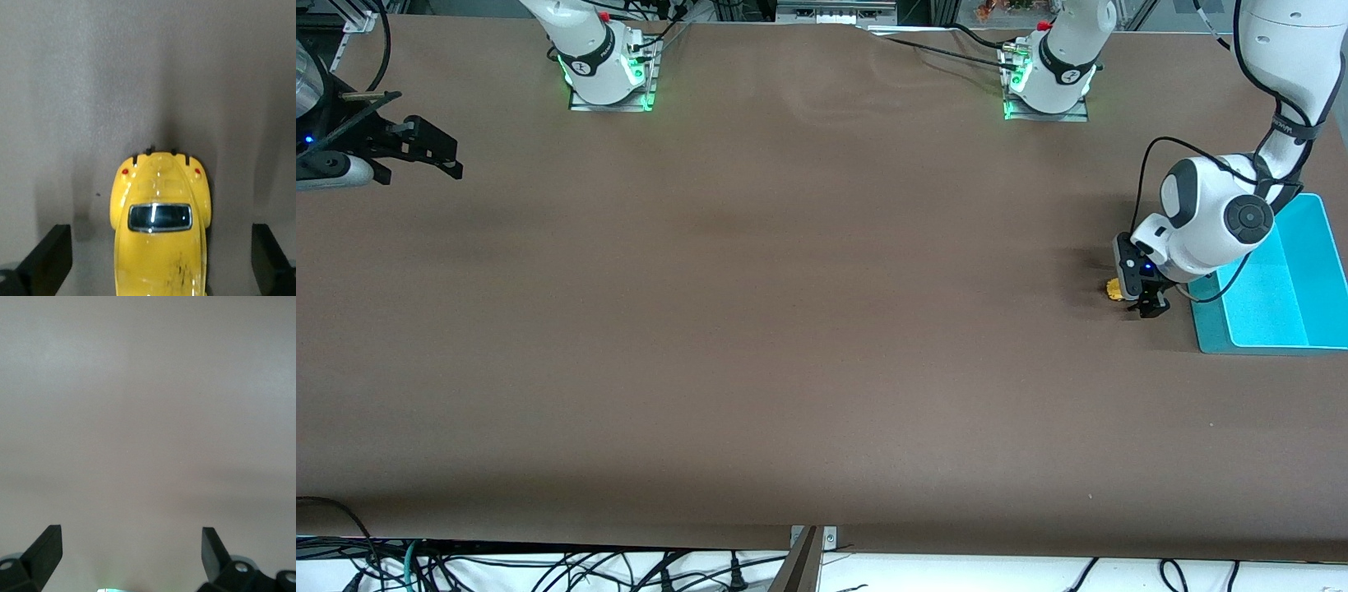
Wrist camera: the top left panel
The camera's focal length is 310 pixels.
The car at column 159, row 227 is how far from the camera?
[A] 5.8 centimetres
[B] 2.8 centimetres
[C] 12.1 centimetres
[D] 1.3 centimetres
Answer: [C]
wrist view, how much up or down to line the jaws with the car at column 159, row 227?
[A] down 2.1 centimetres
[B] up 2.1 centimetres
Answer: [B]
